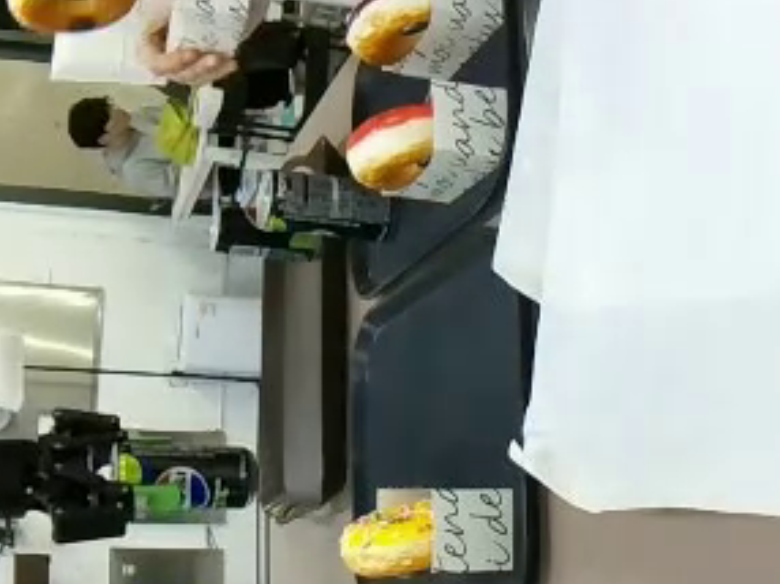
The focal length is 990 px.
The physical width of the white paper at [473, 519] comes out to 46 mm.
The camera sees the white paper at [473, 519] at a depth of 599 mm.
